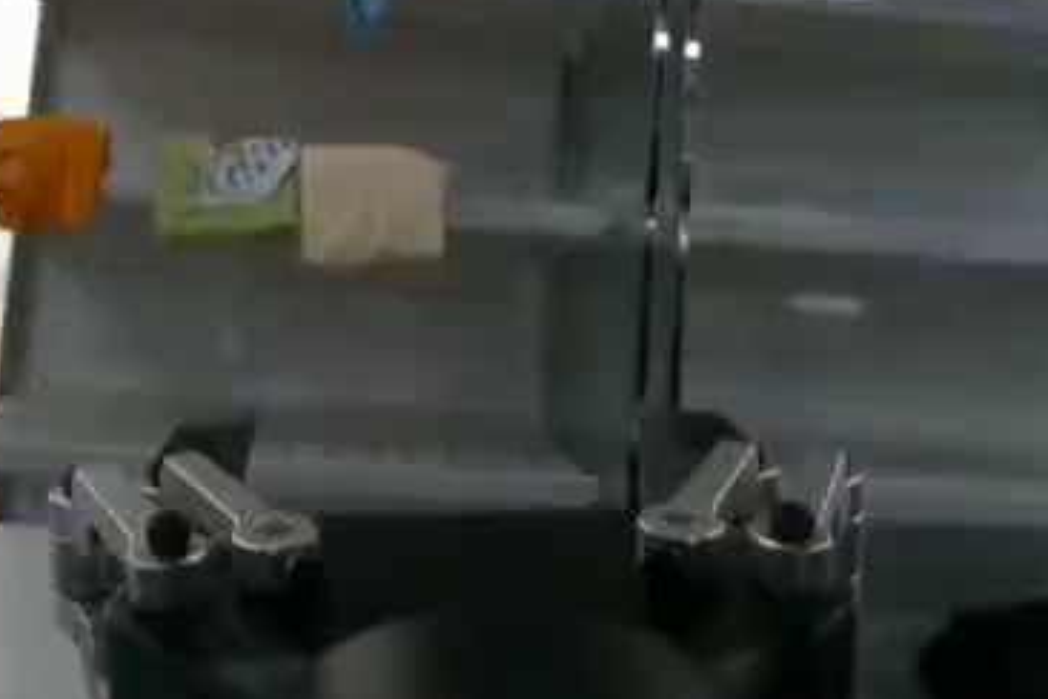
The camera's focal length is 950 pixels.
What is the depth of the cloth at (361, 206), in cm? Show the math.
Real size ≈ 18.8 cm
Edges: (302, 206), (445, 206)
Size in pixels = 445 − 302 = 143 px
Distance from the camera = focal length × real size / size in pixels = 950 × 18.8 / 143 = 124.9 cm
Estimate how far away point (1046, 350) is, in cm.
167.5
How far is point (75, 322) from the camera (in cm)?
158.7
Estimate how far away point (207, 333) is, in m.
1.597
